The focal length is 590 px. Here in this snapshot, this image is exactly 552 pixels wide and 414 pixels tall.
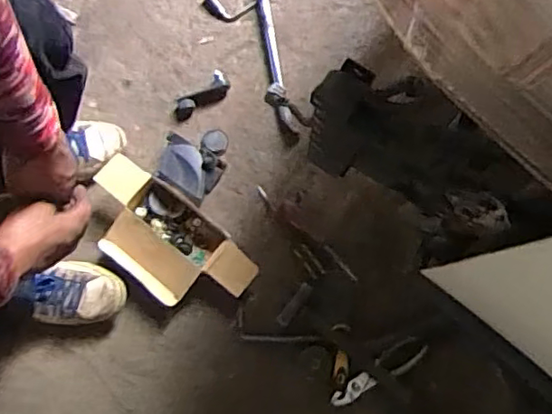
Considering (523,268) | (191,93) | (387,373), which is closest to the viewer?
(523,268)

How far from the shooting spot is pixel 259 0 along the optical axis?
1.124 metres

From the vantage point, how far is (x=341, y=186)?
1.070 m

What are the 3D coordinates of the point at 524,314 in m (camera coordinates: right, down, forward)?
(0.256, 0.111, 0.607)

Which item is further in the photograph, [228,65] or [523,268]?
[228,65]

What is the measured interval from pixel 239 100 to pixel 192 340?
44.9cm

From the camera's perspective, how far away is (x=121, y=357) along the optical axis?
1009 mm

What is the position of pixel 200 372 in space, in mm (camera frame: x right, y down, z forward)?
(-129, 284, 1005)

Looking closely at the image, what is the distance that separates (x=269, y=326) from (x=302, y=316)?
0.060 metres

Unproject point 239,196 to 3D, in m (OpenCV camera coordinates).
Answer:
(-0.067, -0.019, 1.071)

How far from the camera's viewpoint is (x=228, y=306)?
102.3 centimetres

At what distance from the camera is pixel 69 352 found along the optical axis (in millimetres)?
1006

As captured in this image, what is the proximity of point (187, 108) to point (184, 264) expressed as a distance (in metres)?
0.295

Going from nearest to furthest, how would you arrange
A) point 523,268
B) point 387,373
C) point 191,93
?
point 523,268 → point 387,373 → point 191,93

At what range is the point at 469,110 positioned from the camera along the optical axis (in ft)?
0.990

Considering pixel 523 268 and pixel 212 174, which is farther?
pixel 212 174

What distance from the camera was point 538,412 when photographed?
3.380 ft

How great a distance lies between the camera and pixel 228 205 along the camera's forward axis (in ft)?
3.496

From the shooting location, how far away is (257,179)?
3.548 ft

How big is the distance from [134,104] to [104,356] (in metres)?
0.461

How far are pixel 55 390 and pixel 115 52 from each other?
624mm

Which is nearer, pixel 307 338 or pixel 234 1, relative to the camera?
pixel 307 338

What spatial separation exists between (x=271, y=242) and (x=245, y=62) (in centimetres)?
35.2
